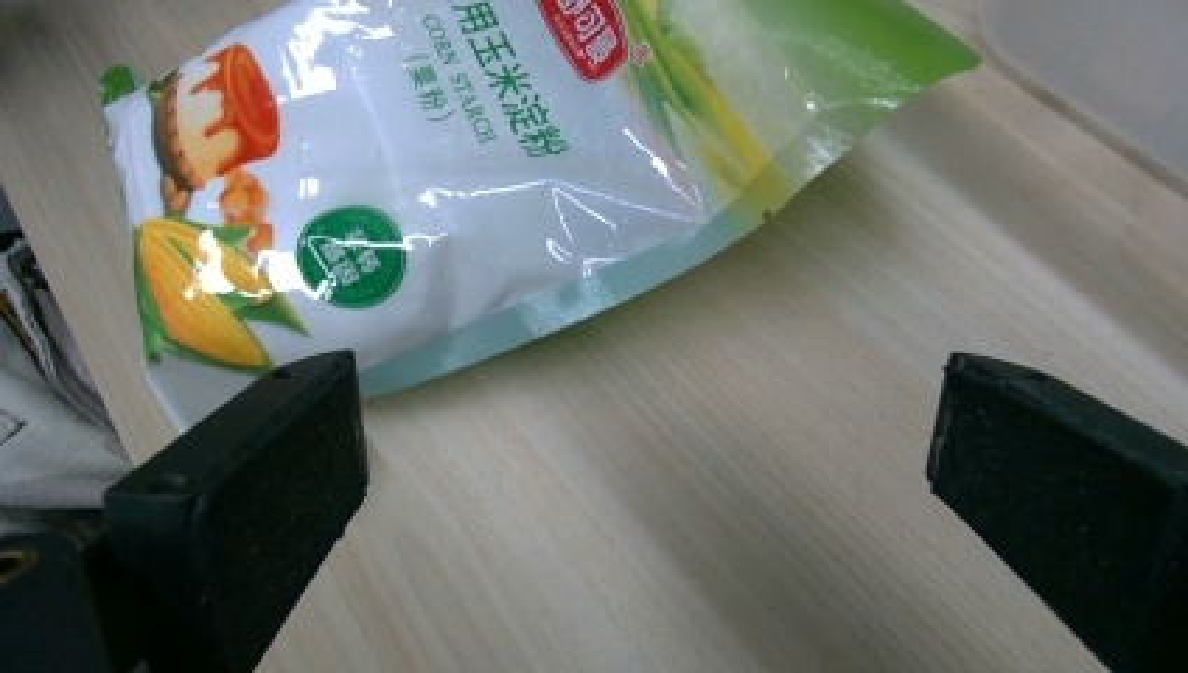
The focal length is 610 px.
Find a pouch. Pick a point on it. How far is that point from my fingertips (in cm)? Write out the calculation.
Where the fingertips would meet: pixel (641, 371), depth ≈ 11.2 cm
Pouch: pixel (463, 169), depth ≈ 14.9 cm
Ahead = object depth - fingertip depth = 14.9 - 11.2 = 3.7 cm
Right of the fingertips ≈ -4.0 cm
Down from the fingertips ≈ -4.7 cm
Straight-line distance = sqrt(ahead^2 + right^2 + down^2) = sqrt(3.7^2 + (-4.0)^2 + (-4.7)^2) = 7.2 cm
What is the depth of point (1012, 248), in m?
0.15
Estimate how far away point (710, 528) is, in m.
0.15
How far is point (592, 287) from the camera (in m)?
0.15
